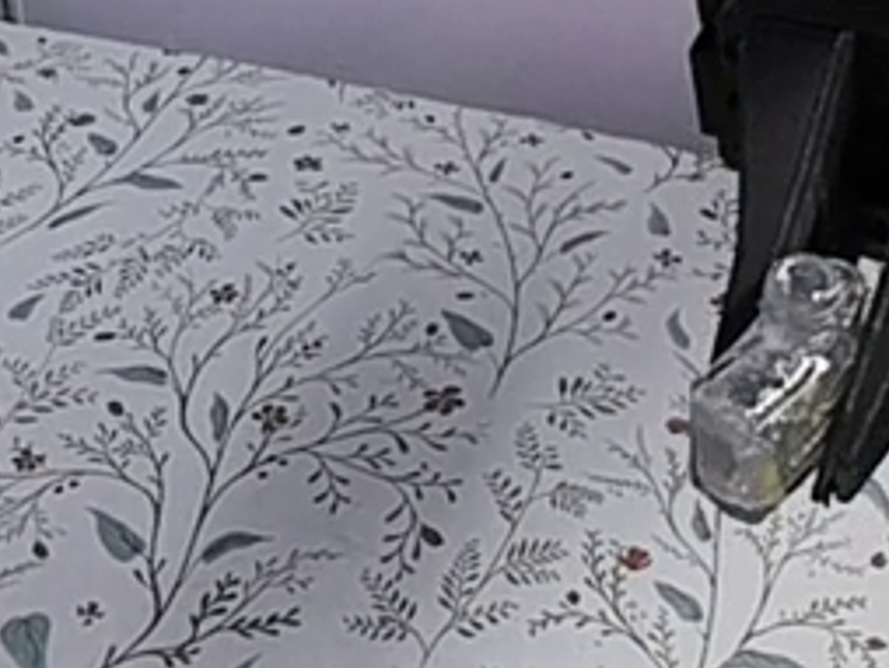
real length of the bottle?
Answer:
The longest visible dimension of the bottle is 4.4 centimetres.
